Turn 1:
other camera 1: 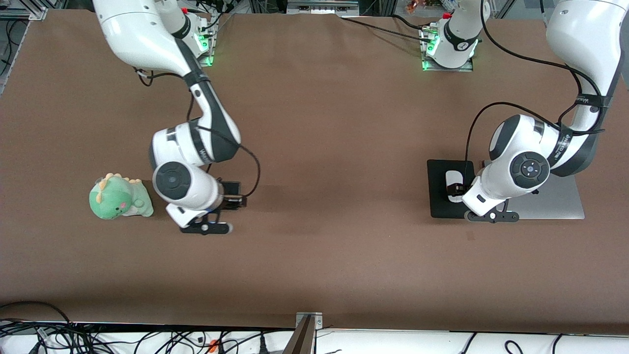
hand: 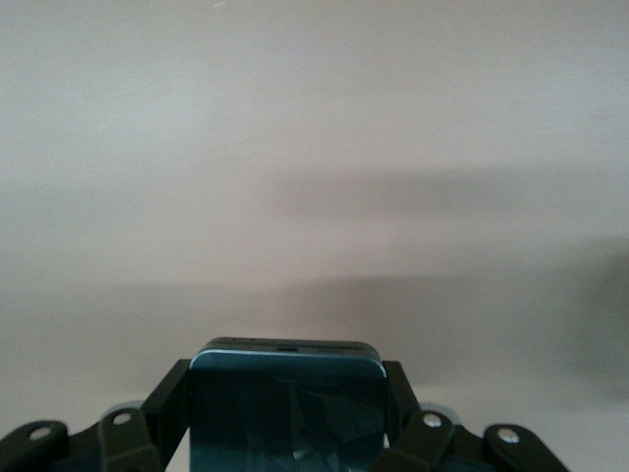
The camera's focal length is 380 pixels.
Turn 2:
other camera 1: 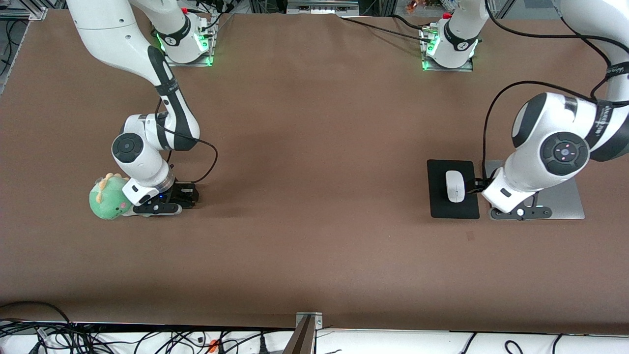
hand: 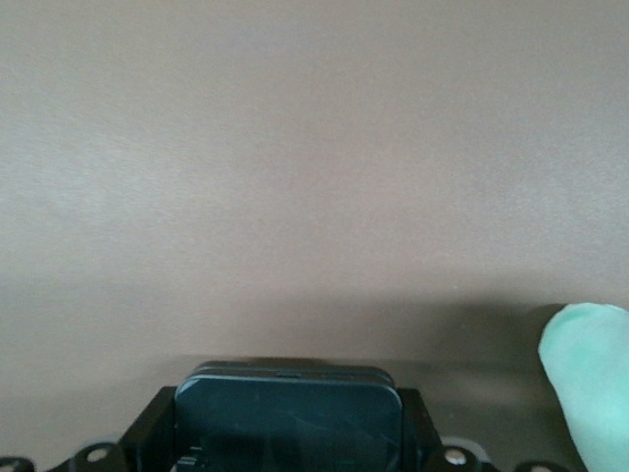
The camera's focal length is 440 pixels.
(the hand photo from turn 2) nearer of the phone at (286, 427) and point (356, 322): The phone at (286, 427)
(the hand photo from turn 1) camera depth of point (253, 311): 28cm
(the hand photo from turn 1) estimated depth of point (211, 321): 28cm
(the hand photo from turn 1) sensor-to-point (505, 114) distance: 25cm
